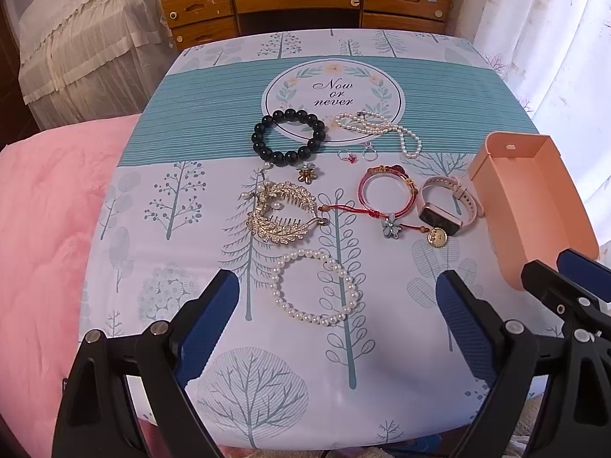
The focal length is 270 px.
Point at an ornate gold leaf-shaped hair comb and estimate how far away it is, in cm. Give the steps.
Location: (273, 230)
Edge pixels: (249, 229), (312, 195)
Size in the image = √((312 - 249)² + (229 - 195)²) = 72 px
Physical size ≈ 7.4 cm
Distance = focal length × physical size / size in the image = 270 × 7.4 / 72 = 27.8 cm
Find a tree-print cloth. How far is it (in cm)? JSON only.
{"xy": [384, 375], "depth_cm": 18.6}
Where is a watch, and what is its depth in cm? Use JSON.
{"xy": [430, 214], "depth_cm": 24.7}
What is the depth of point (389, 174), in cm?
29.1
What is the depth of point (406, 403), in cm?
17.0
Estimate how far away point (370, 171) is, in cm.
28.7
